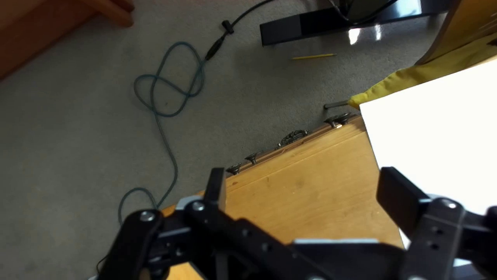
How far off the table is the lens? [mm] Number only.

333

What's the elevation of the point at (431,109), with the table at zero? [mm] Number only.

0

